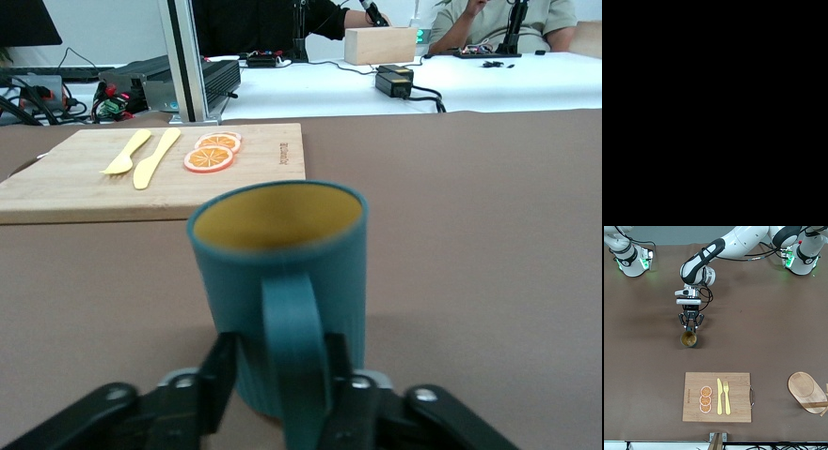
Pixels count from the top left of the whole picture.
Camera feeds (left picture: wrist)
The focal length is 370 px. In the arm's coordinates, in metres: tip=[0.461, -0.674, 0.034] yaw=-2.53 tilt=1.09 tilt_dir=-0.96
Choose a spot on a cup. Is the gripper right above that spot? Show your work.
Cup: pixel (277, 281)
Spot straight below the gripper: (280, 366)
Error right in the image ≈ 0.001 m
Error up in the image ≈ 0.002 m
Image right, in the arm's axes = (cos(yaw), sin(yaw)) = (cos(-2.53), sin(-2.53)) = (-0.819, -0.574)
Image up, in the arm's axes = (-sin(yaw), cos(yaw)) = (0.574, -0.819)
Move = error right * image right + error up * image up = 0.001 * (-0.819, -0.574) + 0.002 * (0.574, -0.819) = (0.000, -0.002) m
Target = tip + move = (0.461, -0.674) + (0.000, -0.002) = (0.461, -0.676) m
Length of the move = sqrt(0.000^2 + (-0.002)^2) = 0.002 m
Lined up (within 0.02 m)? 0.002 < 0.02, so yes
